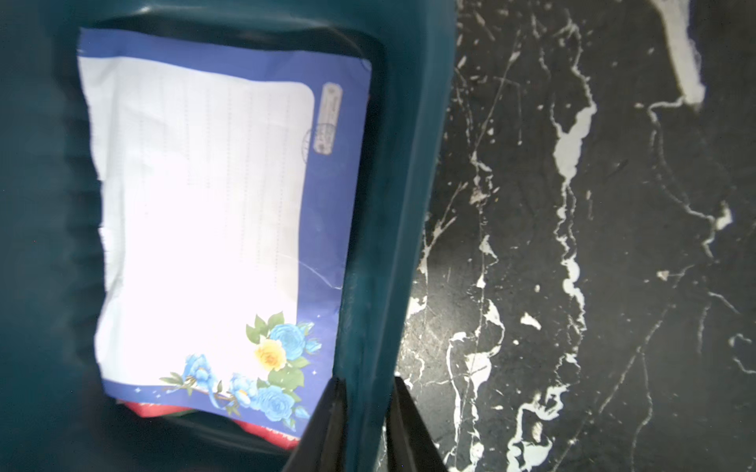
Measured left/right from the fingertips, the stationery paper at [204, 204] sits 6.9 cm to the left.
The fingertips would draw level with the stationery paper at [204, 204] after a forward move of 4.2 cm.
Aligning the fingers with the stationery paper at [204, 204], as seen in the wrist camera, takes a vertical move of 5.0 cm up.
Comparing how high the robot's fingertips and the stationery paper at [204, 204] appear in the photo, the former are lower.
